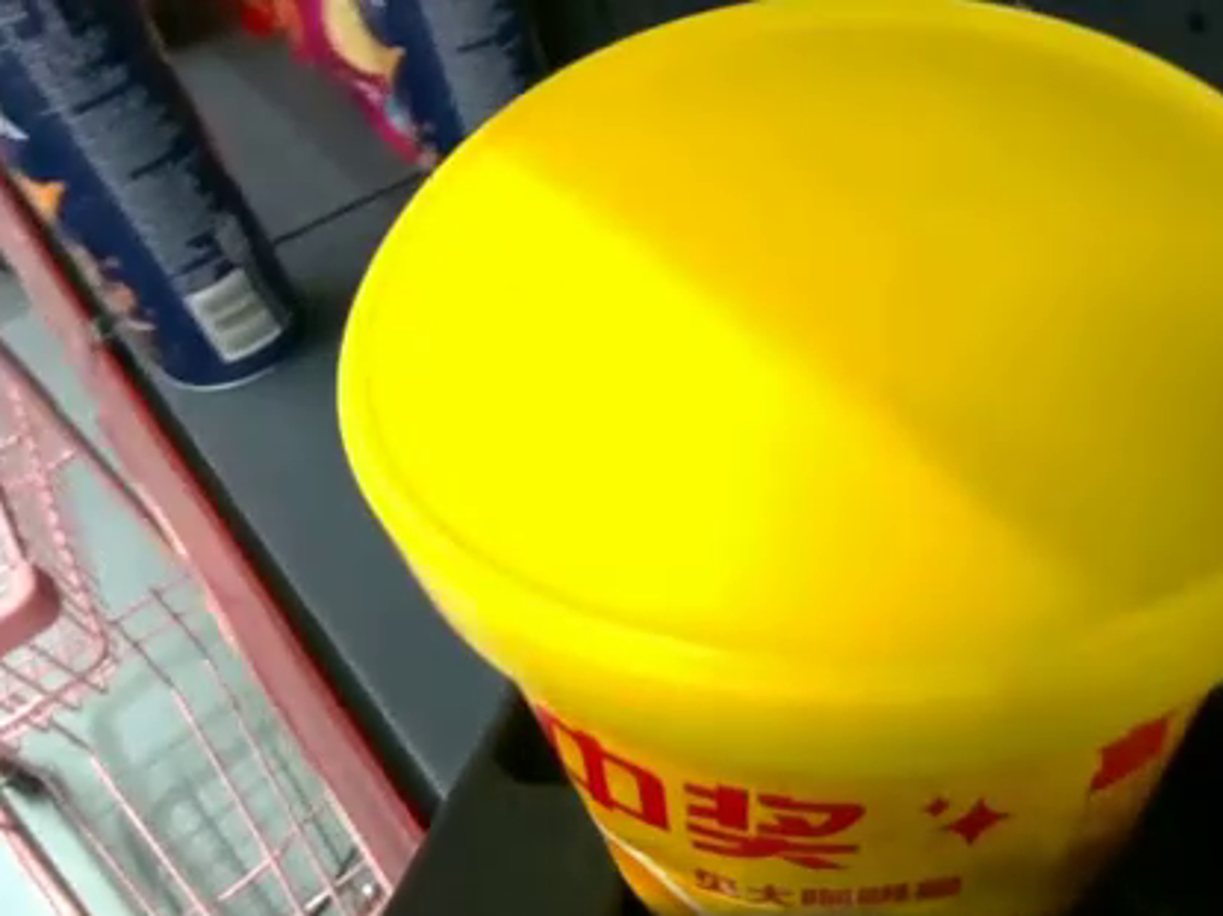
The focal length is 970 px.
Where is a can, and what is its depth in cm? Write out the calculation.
Location: (57, 72)
Opposite edges: (46, 215), (204, 129)
Span in the image = sqrt((204 - 46)^2 + (215 - 129)^2) = 180 px
True span ≈ 6.1 cm
Depth = focal length * true span / span in the image = 970 * 6.1 / 180 = 32.9 cm
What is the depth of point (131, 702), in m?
1.321
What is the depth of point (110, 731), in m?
1.306
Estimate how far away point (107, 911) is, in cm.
117.5
